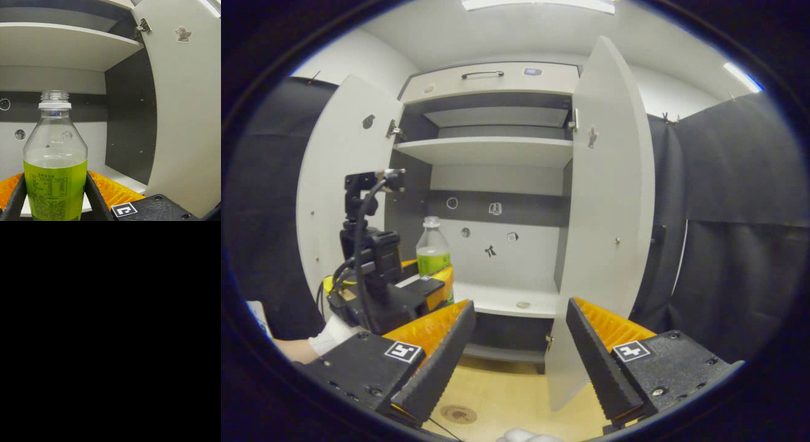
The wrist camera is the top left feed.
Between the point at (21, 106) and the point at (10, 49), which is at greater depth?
point at (21, 106)
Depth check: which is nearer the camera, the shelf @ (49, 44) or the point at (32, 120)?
shelf @ (49, 44)
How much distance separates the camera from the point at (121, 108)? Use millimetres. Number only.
470
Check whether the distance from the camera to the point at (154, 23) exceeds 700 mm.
No
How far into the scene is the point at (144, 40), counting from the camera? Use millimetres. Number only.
346
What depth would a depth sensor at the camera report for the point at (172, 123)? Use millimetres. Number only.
287
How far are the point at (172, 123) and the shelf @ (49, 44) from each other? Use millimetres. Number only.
362
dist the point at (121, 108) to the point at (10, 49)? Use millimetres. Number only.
392
